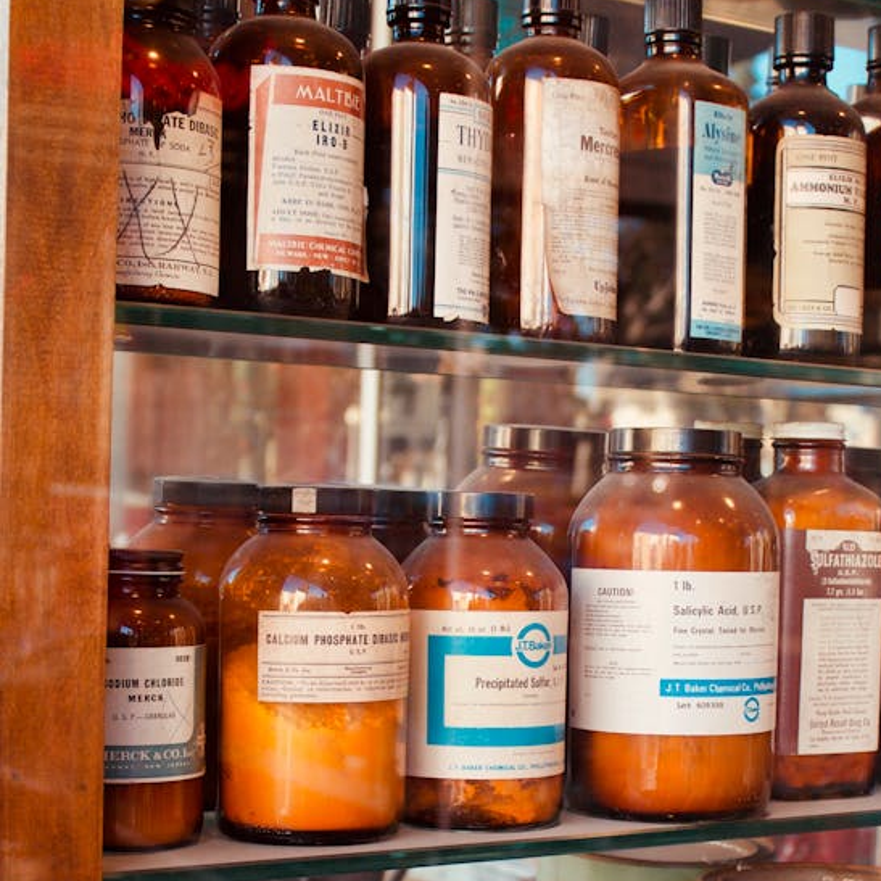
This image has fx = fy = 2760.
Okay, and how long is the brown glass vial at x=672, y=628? 0.20 m.
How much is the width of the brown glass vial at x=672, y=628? 0.10 m.
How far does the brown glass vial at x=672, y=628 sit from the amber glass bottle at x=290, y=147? 0.31 m.
